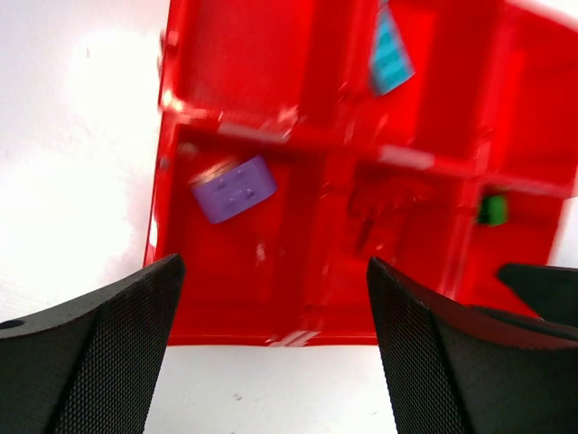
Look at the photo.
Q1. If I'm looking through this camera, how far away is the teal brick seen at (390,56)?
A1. About 29.8 cm.

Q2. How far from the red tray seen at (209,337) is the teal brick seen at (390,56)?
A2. About 27.5 cm.

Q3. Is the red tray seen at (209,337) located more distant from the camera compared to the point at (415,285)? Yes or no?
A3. Yes.

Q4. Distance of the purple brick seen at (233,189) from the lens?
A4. About 26.7 cm.

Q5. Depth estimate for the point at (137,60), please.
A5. About 27.2 cm.

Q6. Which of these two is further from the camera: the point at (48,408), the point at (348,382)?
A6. The point at (348,382).

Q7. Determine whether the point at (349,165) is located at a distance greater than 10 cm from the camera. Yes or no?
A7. Yes.

